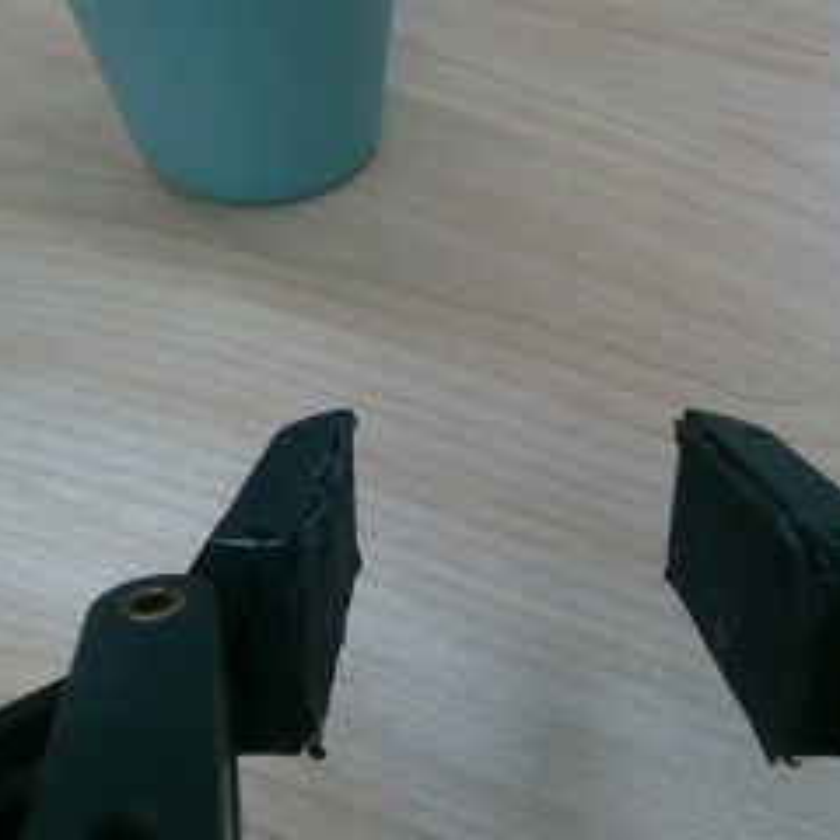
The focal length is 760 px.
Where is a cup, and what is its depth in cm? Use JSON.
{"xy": [243, 78], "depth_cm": 16.8}
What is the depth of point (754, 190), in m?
0.217
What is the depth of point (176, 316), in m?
0.181
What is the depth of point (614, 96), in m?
0.237
